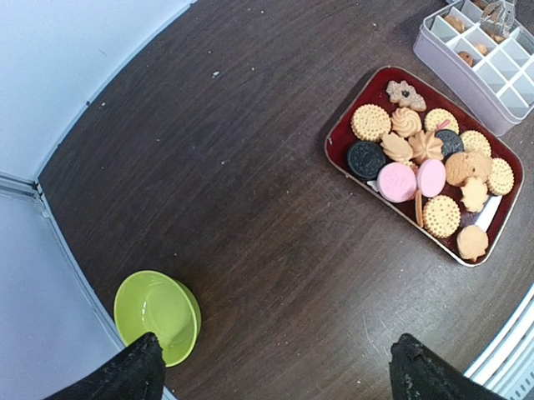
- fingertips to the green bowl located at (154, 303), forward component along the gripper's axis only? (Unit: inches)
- About 6.9 in, forward only.
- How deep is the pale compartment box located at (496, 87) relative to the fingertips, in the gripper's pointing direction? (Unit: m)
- 0.248 m along the approach axis.
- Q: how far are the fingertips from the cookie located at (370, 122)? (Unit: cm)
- Approximately 28.8 cm.
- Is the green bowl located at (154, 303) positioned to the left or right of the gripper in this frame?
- Left for the green bowl located at (154, 303).
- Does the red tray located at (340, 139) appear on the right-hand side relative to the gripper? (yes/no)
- yes
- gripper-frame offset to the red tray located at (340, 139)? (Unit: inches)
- You'd move 2.9 in right, 1.2 in up and 10.2 in forward.
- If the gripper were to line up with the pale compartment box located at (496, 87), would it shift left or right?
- right
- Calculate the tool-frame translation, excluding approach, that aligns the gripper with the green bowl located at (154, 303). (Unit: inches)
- Shift 6.0 in left and 6.0 in down.
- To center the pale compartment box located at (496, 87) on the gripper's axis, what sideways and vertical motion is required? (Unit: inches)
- Shift 11.3 in right and 4.8 in up.
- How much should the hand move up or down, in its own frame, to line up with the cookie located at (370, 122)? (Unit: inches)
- The up/down offset of the cookie located at (370, 122) from the tool axis, in the end effector's frame, is 2.0 in up.
